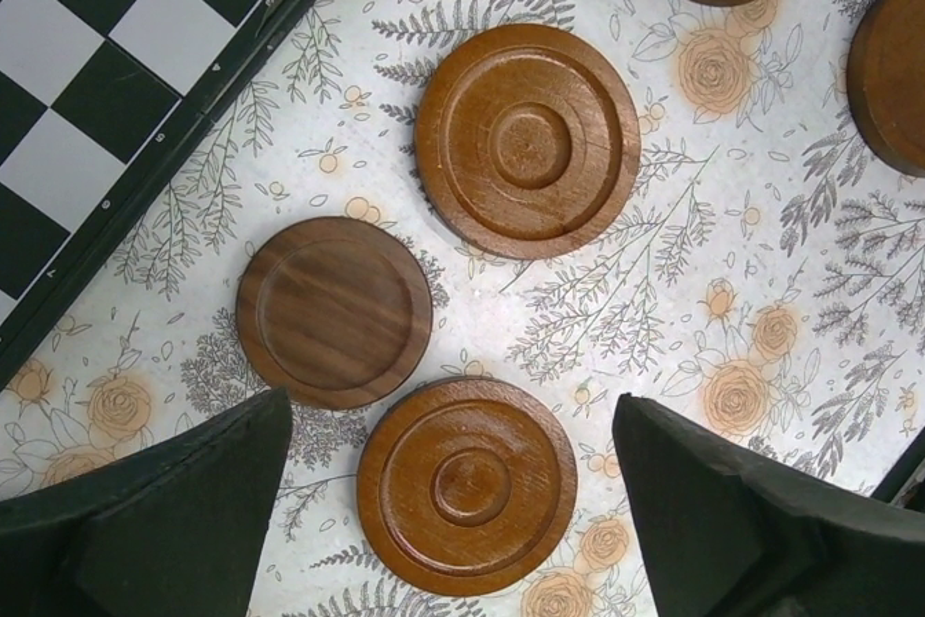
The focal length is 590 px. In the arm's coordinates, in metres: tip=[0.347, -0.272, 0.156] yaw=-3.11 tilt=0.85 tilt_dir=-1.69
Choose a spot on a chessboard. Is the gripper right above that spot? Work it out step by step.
Chessboard: at (51, 99)
Going straight down, the gripper lands at: (408, 365)
Gap right in the picture ≈ -0.145 m
Gap up in the picture ≈ 0.111 m
Picture right, in the arm's axes = (cos(yaw), sin(yaw)) = (cos(-3.11), sin(-3.11)) = (-1.000, -0.032)
Picture up, in the arm's axes = (-sin(yaw), cos(yaw)) = (0.032, -1.000)
Move = gap right × picture right + gap up × picture up = -0.145 × (-1.000, -0.032) + 0.111 × (0.032, -1.000) = (0.149, -0.106) m
Goal = tip + move = (0.347, -0.272) + (0.149, -0.106) = (0.496, -0.378) m
Length of the move = √(0.149² + (-0.106)²) = 0.183 m
Lined up (within 0.02 m)? 0.183 ≥ 0.02, so no
